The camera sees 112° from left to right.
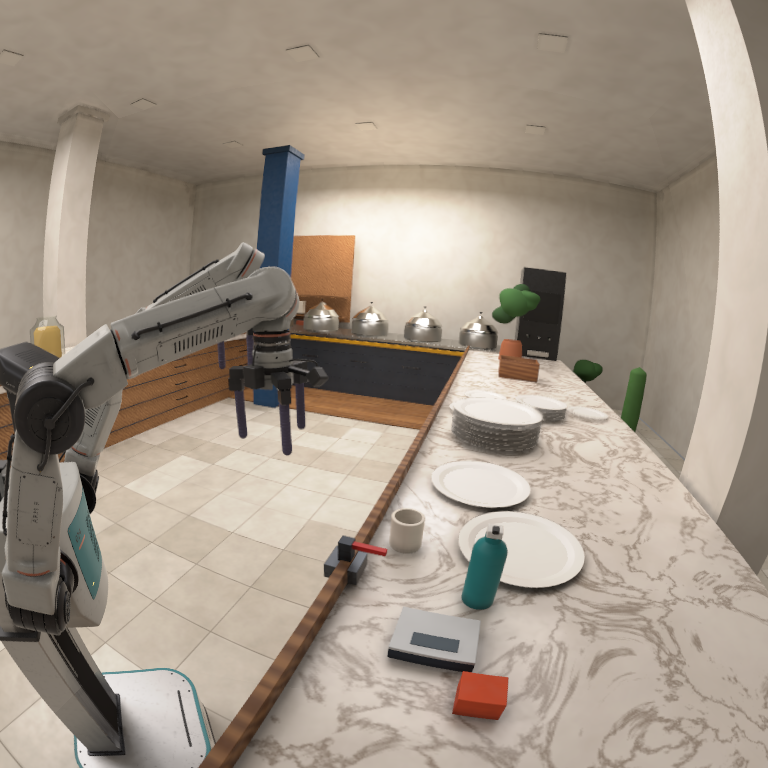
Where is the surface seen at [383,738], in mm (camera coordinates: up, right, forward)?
(-615, -1, 486)

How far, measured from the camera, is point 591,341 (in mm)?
6116

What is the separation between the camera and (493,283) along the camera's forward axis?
6.391 m

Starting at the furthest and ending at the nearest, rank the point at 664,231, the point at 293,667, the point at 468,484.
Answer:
the point at 664,231 > the point at 468,484 > the point at 293,667

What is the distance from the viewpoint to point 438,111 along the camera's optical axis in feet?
13.266

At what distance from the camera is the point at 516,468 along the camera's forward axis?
165.8 centimetres

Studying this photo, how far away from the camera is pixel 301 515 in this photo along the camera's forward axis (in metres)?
2.719

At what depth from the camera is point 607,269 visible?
5.779 metres

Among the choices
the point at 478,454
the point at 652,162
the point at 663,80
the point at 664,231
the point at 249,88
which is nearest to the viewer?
the point at 478,454

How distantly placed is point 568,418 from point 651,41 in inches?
125.07

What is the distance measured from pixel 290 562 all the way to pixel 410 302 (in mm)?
5412

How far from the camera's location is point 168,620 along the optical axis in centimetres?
154.1

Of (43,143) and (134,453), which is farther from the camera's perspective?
(43,143)

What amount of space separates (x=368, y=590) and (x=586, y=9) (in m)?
3.698

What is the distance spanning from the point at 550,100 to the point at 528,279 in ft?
7.906

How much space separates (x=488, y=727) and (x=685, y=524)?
3.821 feet

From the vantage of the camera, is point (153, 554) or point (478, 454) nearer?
point (478, 454)

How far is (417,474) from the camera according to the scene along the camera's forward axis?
1562 mm

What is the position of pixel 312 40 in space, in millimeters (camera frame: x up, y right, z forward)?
(3132, -652, 2577)

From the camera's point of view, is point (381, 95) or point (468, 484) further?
point (381, 95)

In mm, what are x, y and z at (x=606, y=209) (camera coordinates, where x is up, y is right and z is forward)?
(3001, 3826, 5550)

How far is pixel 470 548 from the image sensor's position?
3.485 ft

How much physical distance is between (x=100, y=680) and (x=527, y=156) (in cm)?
700.0
